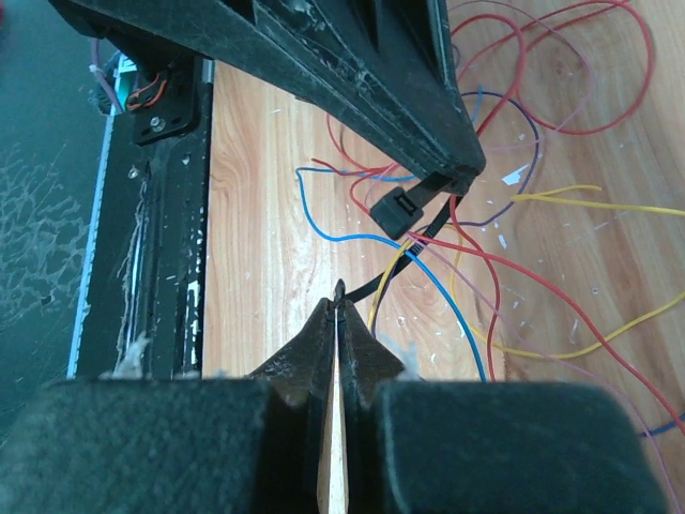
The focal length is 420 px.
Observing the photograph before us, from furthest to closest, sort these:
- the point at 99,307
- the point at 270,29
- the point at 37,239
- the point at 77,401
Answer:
the point at 37,239 > the point at 99,307 > the point at 270,29 > the point at 77,401

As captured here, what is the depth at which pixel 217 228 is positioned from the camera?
1.076ft

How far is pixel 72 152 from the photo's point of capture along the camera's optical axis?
0.436 meters

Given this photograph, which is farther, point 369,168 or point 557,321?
point 369,168

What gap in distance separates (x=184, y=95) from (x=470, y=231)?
29.5 centimetres

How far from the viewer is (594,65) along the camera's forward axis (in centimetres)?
25.7

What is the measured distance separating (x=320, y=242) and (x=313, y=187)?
0.044 m

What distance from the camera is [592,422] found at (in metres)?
0.032

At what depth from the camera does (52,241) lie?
0.402 metres

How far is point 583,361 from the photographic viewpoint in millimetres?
211

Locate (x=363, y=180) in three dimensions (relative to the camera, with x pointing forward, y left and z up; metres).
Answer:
(0.293, -0.017, 0.052)

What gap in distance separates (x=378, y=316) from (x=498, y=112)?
15.4 centimetres

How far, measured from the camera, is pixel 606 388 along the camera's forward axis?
204 millimetres

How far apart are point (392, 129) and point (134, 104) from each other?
40.1 centimetres

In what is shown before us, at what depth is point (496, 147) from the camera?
0.265 metres

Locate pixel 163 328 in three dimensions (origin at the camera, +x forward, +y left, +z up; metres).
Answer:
(0.321, 0.137, -0.057)

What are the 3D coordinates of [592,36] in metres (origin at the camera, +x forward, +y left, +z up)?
(0.264, -0.162, 0.139)

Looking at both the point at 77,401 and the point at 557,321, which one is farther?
the point at 557,321

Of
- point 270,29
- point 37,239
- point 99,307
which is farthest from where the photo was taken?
point 37,239

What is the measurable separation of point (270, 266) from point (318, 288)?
43 mm

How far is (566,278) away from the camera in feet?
0.740

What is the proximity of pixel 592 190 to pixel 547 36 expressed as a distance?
116mm

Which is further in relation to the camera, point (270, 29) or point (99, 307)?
point (99, 307)
